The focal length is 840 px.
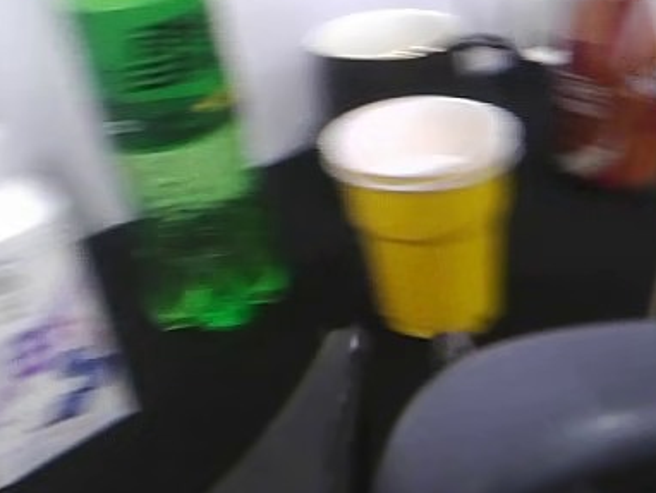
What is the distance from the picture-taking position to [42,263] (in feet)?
0.96

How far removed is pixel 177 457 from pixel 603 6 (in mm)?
276

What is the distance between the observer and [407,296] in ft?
1.12

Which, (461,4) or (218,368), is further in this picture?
(461,4)

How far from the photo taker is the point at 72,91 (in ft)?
1.43

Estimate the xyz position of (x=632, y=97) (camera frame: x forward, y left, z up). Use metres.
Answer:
(0.402, -0.149, 0.073)

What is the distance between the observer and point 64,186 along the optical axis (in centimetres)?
45.2

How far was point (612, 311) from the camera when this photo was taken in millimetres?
344

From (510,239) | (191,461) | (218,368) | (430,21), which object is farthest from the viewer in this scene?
(430,21)

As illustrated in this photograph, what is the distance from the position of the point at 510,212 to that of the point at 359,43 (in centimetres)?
13.0

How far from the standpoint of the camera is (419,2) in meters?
0.55

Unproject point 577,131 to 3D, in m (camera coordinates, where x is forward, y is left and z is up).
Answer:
(0.422, -0.128, 0.058)

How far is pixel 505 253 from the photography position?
1.285ft

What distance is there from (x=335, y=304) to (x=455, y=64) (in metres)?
0.15

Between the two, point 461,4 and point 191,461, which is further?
point 461,4

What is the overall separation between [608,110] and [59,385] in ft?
0.91

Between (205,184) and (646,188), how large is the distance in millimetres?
228

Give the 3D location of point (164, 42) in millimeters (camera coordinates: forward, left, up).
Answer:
(308, 60, 75)

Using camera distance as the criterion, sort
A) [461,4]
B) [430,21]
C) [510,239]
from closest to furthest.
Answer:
[510,239] < [430,21] < [461,4]

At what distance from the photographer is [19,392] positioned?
0.30 m

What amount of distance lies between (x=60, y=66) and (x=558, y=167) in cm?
26.6

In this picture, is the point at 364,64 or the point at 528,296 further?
the point at 364,64

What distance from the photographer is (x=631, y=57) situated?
0.40m
